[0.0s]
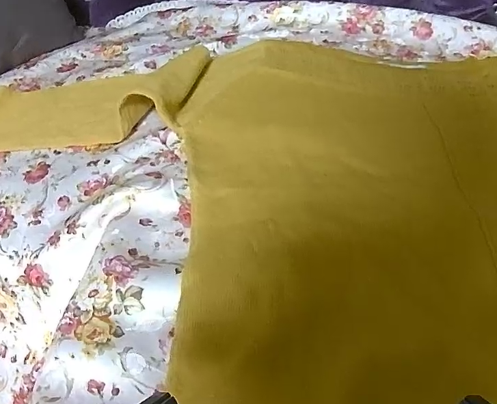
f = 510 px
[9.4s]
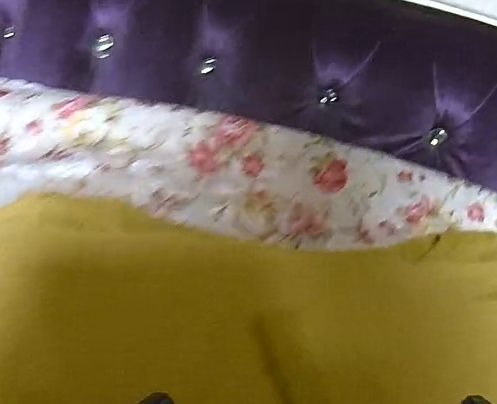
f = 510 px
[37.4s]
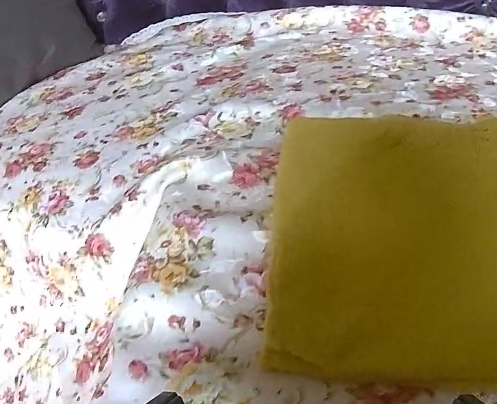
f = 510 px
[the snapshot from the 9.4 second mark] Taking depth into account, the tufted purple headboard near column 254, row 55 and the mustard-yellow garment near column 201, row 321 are 0.25 m apart.
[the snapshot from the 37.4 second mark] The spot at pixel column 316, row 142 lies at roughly 0.38 m from the camera.
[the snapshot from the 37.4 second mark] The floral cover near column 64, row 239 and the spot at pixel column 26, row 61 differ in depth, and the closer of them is the floral cover near column 64, row 239.
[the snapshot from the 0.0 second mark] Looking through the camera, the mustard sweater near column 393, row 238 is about 0.32 m away.
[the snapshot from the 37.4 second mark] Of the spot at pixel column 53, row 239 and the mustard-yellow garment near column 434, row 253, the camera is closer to the mustard-yellow garment near column 434, row 253.
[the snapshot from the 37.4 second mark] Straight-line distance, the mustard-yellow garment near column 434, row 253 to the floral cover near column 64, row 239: 0.29 m.
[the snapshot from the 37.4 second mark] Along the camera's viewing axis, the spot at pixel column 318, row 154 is 0.36 m out.
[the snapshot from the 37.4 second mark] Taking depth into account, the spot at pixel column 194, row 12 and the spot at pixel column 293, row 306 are 0.64 m apart.
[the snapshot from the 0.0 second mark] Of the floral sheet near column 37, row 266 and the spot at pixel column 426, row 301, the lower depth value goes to the spot at pixel column 426, row 301.
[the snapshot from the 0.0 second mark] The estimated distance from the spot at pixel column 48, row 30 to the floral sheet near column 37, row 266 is 0.38 m.
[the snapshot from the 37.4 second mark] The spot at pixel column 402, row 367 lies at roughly 0.24 m from the camera.
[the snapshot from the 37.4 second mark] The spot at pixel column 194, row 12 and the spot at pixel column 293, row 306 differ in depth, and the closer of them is the spot at pixel column 293, row 306.
